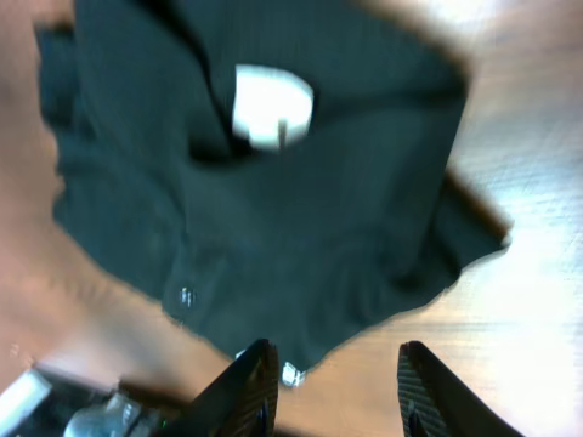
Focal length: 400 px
Q: By how much, and which way, is the dark fabric @ (x=289, y=244) off to the side of the gripper?
A: 2.6 centimeters to the left
Q: Project the fingertip-to-dark fabric @ (x=289, y=244) vector onto the approach axis: how long is it?
A: about 11.4 centimeters
